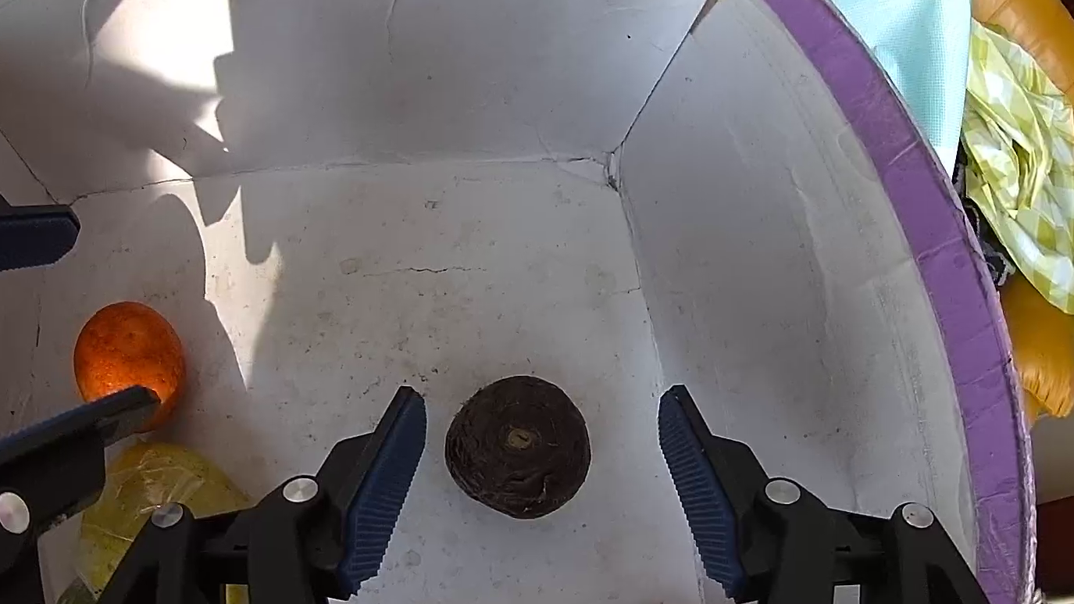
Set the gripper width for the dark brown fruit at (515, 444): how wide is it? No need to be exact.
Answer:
around 38 millimeters
